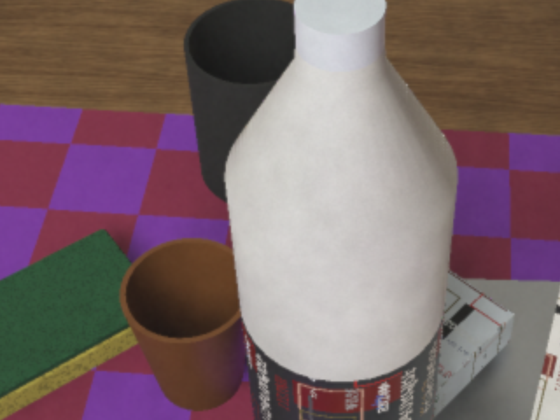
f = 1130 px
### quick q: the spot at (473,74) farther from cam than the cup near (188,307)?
yep

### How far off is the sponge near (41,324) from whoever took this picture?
648 millimetres

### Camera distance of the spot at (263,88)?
652 millimetres

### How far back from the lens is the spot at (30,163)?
768 millimetres

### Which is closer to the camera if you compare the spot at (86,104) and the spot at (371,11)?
the spot at (371,11)

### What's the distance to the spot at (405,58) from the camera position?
1969 millimetres

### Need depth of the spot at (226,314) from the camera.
638 millimetres

